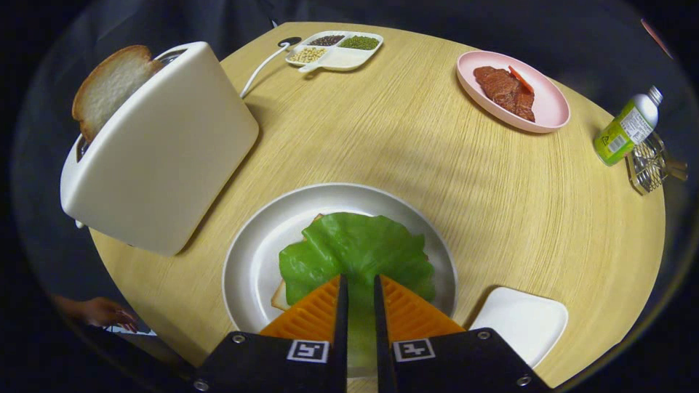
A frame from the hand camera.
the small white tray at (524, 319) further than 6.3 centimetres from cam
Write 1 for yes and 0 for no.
1
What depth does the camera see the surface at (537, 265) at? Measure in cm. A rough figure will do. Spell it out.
Eighteen centimetres.
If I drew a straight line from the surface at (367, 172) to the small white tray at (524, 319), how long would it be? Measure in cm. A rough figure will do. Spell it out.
Twenty-five centimetres.
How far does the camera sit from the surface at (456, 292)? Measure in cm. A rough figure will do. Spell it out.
Sixteen centimetres.
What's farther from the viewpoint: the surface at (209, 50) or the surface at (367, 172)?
The surface at (367, 172).
